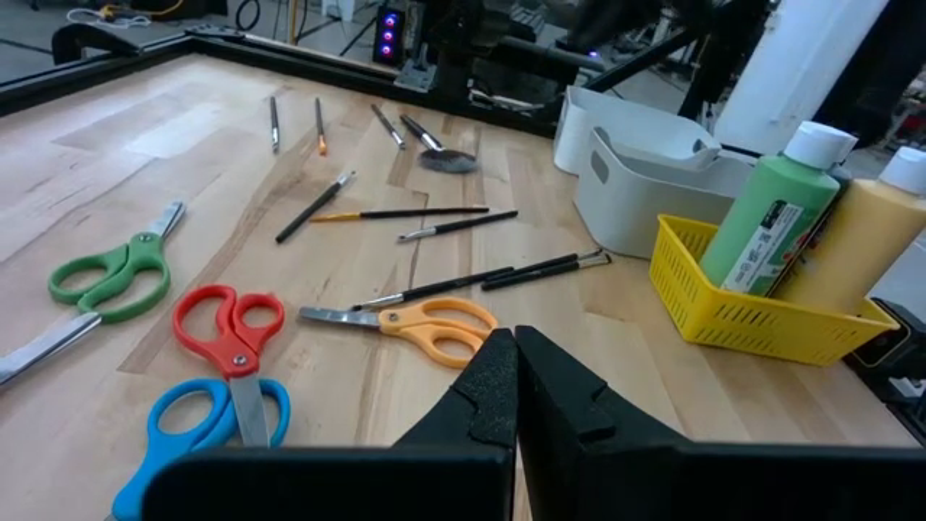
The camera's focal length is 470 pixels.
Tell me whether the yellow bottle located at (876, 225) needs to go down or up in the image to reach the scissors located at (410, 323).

Down.

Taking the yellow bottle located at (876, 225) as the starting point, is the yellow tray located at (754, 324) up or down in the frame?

Down.

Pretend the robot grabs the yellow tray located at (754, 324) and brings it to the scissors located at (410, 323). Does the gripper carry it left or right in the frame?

Left.

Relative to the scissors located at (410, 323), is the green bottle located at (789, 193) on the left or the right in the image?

Right.

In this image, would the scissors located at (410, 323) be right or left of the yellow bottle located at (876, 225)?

Left.

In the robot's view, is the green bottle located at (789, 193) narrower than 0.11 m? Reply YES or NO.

YES.

